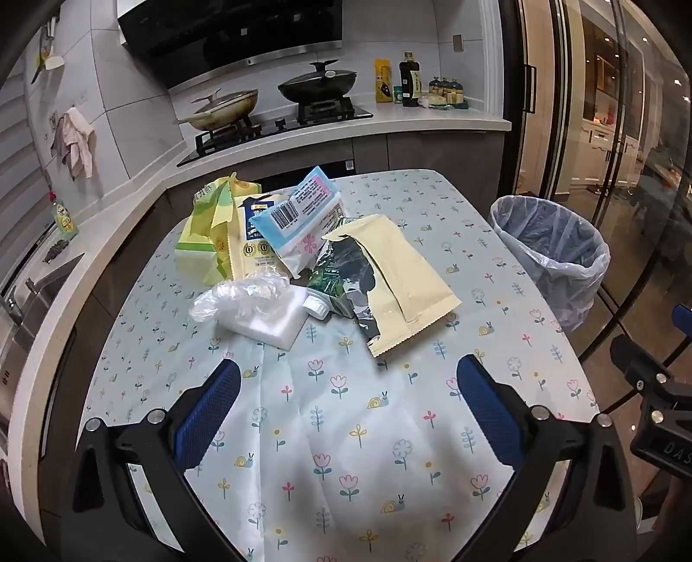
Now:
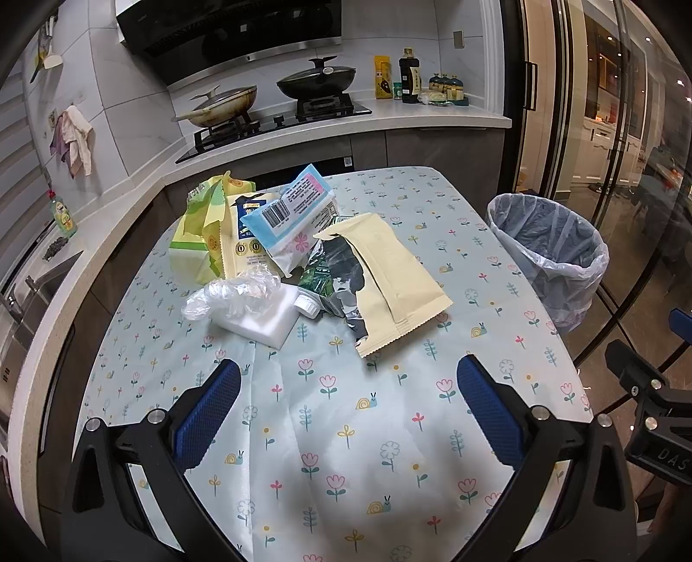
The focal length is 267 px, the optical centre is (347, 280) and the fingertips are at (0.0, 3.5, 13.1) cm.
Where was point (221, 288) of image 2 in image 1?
[230, 289]
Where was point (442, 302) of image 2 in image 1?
[451, 302]
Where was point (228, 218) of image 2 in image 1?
[235, 219]
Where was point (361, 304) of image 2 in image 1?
[372, 303]
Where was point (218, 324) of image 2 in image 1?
[225, 325]
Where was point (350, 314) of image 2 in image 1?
[361, 314]
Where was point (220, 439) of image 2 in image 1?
[228, 441]
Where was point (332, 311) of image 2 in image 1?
[341, 312]
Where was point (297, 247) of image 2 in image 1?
[306, 248]
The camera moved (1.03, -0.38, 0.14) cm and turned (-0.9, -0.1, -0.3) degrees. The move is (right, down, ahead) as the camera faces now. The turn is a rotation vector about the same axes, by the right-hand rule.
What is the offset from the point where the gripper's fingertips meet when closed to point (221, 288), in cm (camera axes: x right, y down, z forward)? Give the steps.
In image 1: (230, 289)
Lens distortion: too large to triangulate
Depth ≈ 24.8 cm
Right of the camera ≈ -12.6 cm
Down from the camera ≈ 0.8 cm
Offset = (right, down, depth) - fingertips = (-12.6, 0.8, 24.8) - (0.0, 3.5, 13.1) = (-12.6, -2.7, 11.7) cm
Between the fingers? no
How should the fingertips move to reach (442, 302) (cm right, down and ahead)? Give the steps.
In image 1: (451, 302)
Lens distortion: small
Corrected for the turn = (451, 302) rotated by (0.9, 0.1, 0.3) degrees = (451, 298)
Shift in x = 451 - 442 = 9 px, too small to triangulate
Depth ≈ 24.8 cm
Right of the camera ≈ 9.3 cm
Down from the camera ≈ 2.1 cm
Offset = (right, down, depth) - fingertips = (9.3, 2.1, 24.8) - (0.0, 3.5, 13.1) = (9.3, -1.4, 11.7) cm
Between the fingers? no
